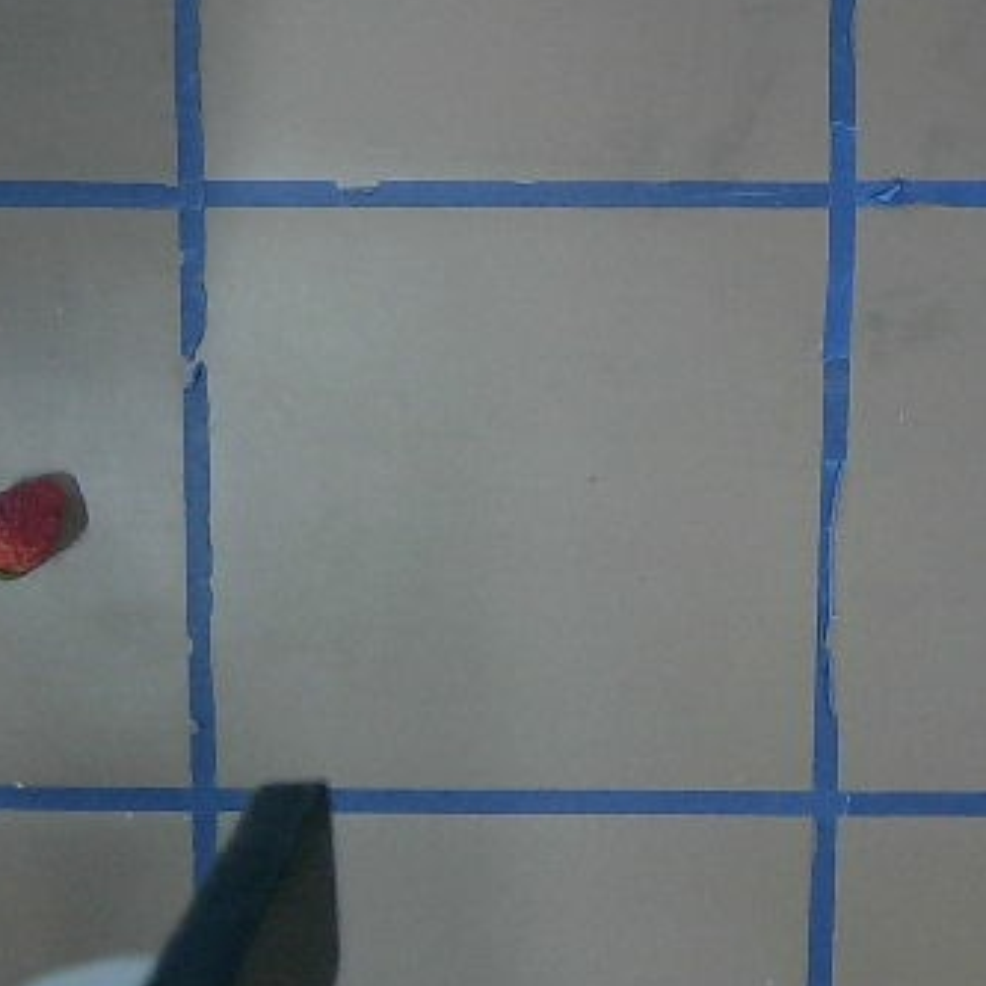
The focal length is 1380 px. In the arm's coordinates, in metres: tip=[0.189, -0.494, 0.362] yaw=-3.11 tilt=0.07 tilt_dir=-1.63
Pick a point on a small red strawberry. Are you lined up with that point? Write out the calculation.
Small red strawberry: at (31, 522)
Where the gripper would land: (675, 429)
Offset right in the image ≈ -0.238 m
Offset up in the image ≈ -0.026 m
Image right, in the arm's axes = (cos(yaw), sin(yaw)) = (cos(-3.11), sin(-3.11)) = (-1.000, -0.032)
Image up, in the arm's axes = (-sin(yaw), cos(yaw)) = (0.032, -1.000)
Move = offset right × image right + offset up × image up = -0.238 × (-1.000, -0.032) + (-0.026) × (0.032, -1.000) = (0.237, 0.034) m
New position = tip + move = (0.189, -0.494) + (0.237, 0.034) = (0.426, -0.460) m
Length of the move = √(0.237² + 0.034²) = 0.239 m
Lined up (within 0.02 m)? 0.239 ≥ 0.02, so no
